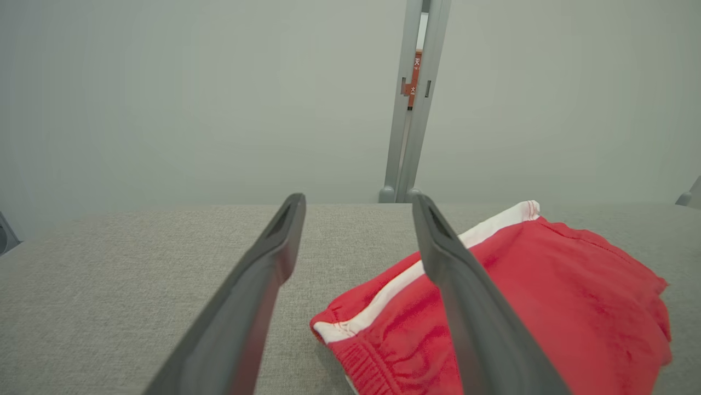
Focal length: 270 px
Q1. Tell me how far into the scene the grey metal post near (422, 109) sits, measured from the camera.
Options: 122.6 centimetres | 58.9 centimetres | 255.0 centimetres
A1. 58.9 centimetres

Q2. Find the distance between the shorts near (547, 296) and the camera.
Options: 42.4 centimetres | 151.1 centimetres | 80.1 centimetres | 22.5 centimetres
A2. 22.5 centimetres

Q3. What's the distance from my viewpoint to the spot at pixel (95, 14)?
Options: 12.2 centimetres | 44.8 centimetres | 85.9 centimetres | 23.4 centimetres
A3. 44.8 centimetres

